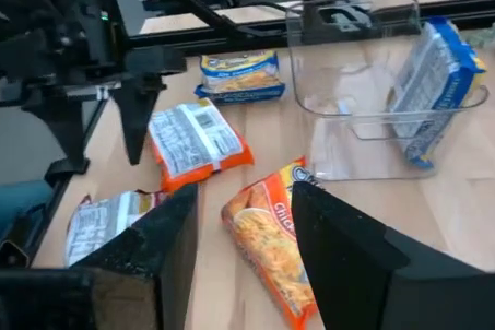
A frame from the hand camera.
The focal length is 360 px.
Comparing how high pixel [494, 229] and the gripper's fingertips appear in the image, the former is lower.
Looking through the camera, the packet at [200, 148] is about 427 mm away.
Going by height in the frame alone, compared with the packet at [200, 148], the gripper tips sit lower.
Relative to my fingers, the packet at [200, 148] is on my left.
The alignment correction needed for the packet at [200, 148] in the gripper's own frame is 23 mm left and 109 mm down.
